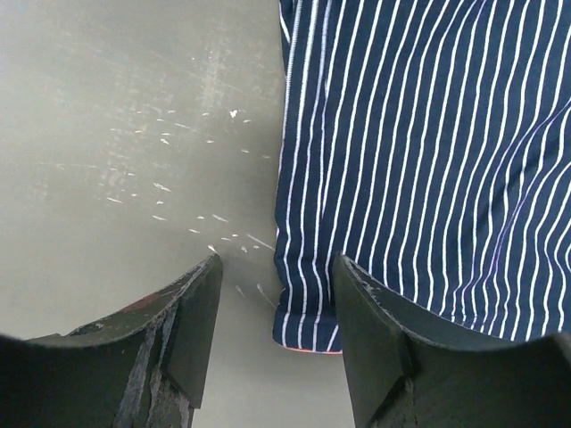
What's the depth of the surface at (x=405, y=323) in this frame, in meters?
Approximately 0.080 meters.
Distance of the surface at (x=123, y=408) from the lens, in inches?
The surface at (x=123, y=408) sits about 2.5 inches away.
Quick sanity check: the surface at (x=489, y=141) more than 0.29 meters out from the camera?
no
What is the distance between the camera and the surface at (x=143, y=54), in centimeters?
Roughly 12.8 centimeters from the viewpoint.
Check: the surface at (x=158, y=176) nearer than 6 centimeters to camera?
no
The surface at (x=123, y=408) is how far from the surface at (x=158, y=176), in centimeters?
It comes to 9.4 centimeters.
